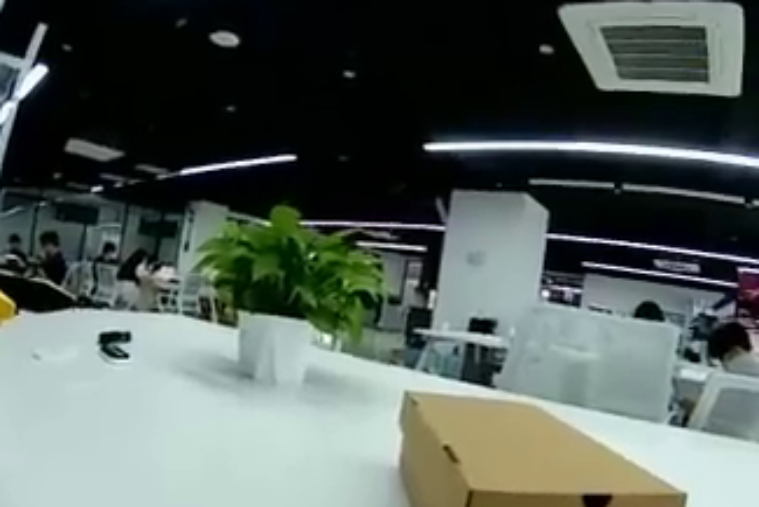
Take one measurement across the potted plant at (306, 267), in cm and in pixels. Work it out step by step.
Actual size ≈ 26.0 cm
Edges: (238, 322), (346, 237)
Size in the image = sqrt((346 - 238)^2 + (322 - 237)^2) = 137 px
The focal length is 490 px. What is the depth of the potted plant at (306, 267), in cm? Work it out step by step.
Depth = focal length * actual size / size in the image = 490 * 26.0 / 137 = 93.0 cm
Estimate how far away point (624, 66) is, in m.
2.326
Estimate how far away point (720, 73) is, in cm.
203.3
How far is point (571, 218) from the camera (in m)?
5.259
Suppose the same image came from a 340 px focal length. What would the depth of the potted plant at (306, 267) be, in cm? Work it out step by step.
Depth = focal length * actual size / size in the image = 340 * 26.0 / 137 = 64.5 cm
